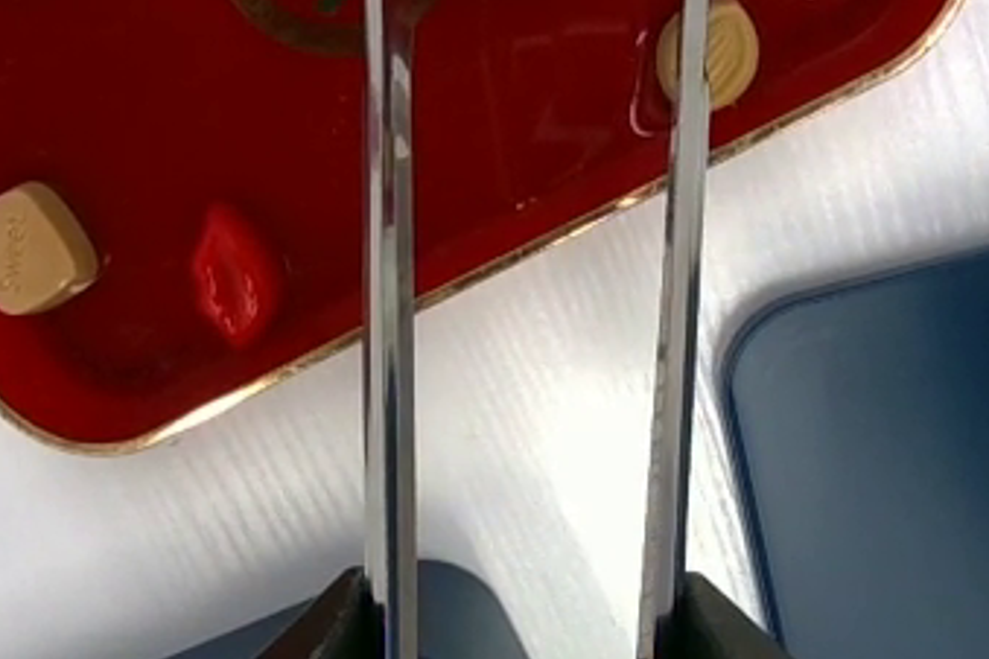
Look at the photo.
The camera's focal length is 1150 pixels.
With the tan cube at x=21, y=246 as the goal, is the required motion of the cream round to the left or to the right in the image? left
Relative to the gripper, is the red sweet on the right or the left in this photo? left
What is the camera-frame offset (left/right, up/down, forward/back) of the tan cube at x=21, y=246 relative to the red tray at x=491, y=135? Use centimetres. 10.7 cm left, 2.5 cm down and 0.0 cm back
i'm wondering: would 8 cm forward take the fingertips past the cream round? no
In the image, to move the cream round to the red sweet, is the direction down or up? down
